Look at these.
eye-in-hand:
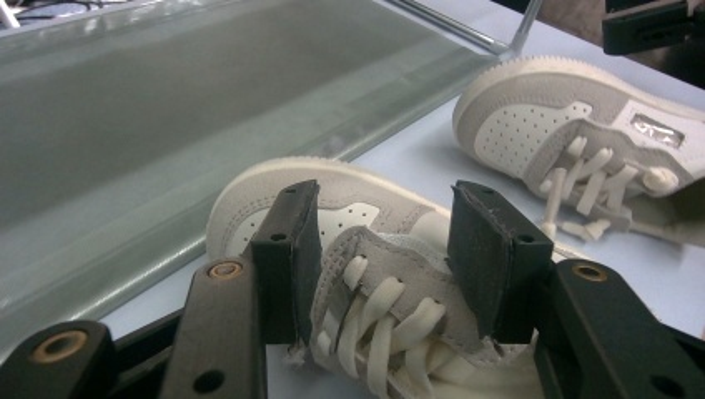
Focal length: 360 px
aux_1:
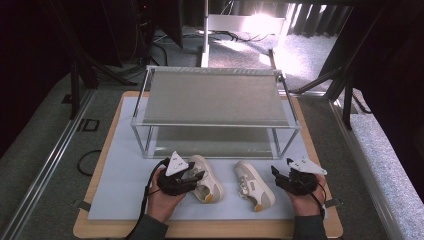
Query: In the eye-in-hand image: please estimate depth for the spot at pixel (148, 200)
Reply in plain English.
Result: The distance between the camera and the spot at pixel (148, 200) comes out to 19.9 cm.
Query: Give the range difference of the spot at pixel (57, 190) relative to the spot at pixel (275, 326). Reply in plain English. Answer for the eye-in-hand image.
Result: The difference in camera distance, the spot at pixel (57, 190) minus the spot at pixel (275, 326), is 12.1 cm.
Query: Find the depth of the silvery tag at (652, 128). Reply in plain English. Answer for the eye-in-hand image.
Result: The estimated depth of the silvery tag at (652, 128) from the camera is 18.1 cm.
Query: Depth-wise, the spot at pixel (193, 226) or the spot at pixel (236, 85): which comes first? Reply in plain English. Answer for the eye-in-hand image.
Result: Depth-wise, of the spot at pixel (193, 226) and the spot at pixel (236, 85), the nearer is the spot at pixel (193, 226).
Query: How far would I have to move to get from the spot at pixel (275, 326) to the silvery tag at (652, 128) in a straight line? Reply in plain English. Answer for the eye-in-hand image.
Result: The distance separating the spot at pixel (275, 326) and the silvery tag at (652, 128) is roughly 20.7 cm.
